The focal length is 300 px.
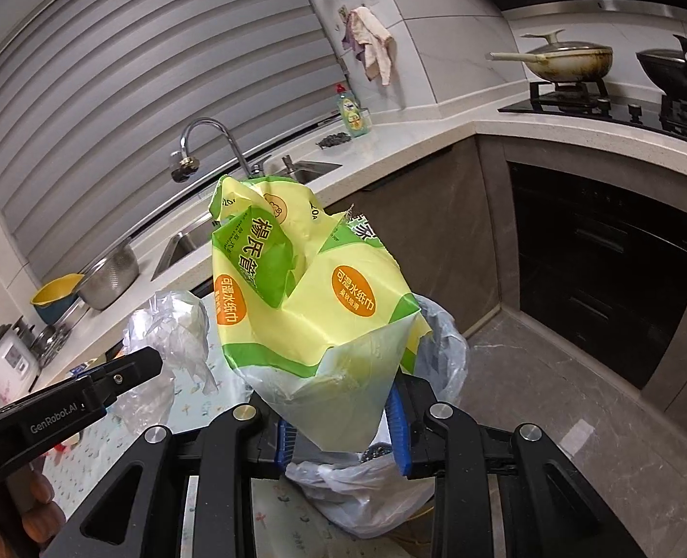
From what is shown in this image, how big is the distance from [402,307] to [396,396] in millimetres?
32

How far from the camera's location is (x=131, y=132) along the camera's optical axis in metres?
0.84

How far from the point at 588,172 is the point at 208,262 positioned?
866 mm

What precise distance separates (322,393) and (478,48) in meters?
1.20

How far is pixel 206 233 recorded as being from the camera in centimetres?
101.5

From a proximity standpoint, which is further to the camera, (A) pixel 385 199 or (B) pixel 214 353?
(A) pixel 385 199

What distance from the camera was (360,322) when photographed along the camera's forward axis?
0.10 meters

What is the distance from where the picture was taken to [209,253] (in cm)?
59.8

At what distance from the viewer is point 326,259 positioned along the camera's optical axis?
13.3 cm

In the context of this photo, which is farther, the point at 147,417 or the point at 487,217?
the point at 487,217

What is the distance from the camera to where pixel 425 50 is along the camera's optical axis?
70.7 centimetres

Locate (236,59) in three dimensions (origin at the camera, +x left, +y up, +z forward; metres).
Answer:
(0.418, 0.863, 0.895)

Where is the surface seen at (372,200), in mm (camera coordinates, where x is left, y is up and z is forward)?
(-68, 186, 698)

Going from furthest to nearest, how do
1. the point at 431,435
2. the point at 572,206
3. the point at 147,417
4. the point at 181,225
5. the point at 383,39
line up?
the point at 181,225 > the point at 383,39 > the point at 572,206 > the point at 147,417 > the point at 431,435

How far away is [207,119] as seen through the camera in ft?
2.60

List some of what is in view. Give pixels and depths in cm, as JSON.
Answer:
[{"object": "trash bin", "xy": [443, 339], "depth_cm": 29.8}]

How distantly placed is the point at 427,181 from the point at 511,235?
365mm

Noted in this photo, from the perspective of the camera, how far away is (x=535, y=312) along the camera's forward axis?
93.2cm
